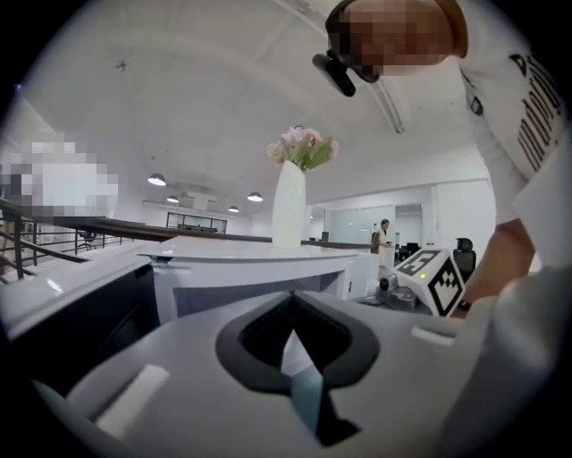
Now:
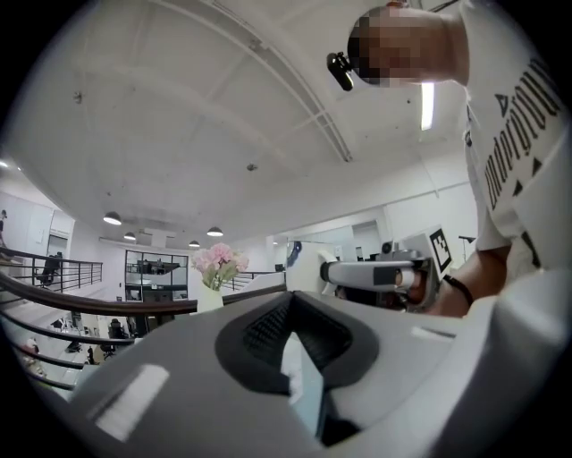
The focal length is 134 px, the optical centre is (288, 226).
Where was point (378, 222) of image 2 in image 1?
[423, 206]
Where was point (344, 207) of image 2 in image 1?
[392, 182]
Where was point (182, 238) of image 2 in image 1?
[223, 202]
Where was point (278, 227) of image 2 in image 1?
[319, 197]
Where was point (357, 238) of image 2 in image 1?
[399, 222]
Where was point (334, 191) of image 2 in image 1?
[383, 164]
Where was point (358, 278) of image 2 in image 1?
moved
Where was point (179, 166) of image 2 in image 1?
[223, 131]
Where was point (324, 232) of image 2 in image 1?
[365, 209]
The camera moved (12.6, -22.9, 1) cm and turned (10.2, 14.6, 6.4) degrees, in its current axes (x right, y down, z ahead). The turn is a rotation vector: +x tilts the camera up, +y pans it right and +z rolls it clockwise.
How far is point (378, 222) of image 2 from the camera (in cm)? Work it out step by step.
Same point in image 1: (423, 206)
Lens distortion: too large to triangulate
Estimated depth ≈ 384.0 cm
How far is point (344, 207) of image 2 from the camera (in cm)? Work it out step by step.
Same point in image 1: (392, 182)
Lens distortion: too large to triangulate
Estimated depth ≈ 281.7 cm
